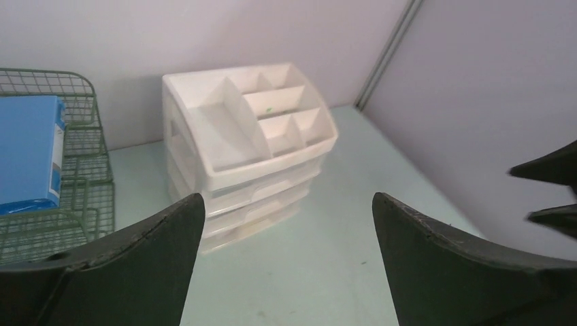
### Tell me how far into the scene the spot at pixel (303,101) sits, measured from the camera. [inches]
20.1 inches or so.

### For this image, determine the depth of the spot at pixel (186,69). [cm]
About 57.9 centimetres.

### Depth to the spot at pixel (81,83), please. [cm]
Looks like 48.8 centimetres.

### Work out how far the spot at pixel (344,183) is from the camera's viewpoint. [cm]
74.3 centimetres.

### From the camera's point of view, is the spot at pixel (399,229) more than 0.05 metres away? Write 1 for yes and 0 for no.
1

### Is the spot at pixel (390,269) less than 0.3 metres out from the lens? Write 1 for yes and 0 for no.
1

